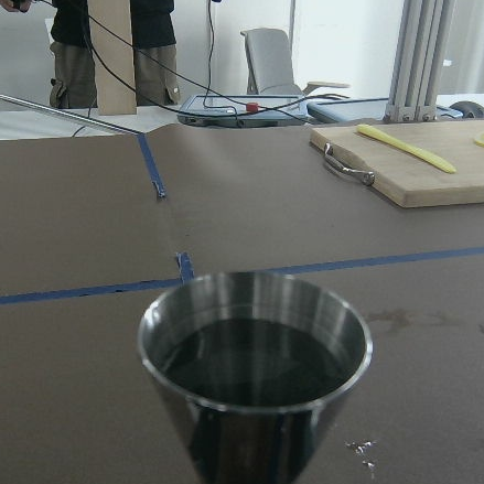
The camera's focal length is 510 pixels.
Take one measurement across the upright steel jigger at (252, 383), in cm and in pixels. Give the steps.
True size ≈ 5.1 cm
Edges: (172, 424), (368, 326)
Apparent size = sqrt((368 - 172)^2 + (424 - 326)^2) = 219 px
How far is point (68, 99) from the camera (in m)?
1.612
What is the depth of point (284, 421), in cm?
10.8
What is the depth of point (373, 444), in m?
0.229
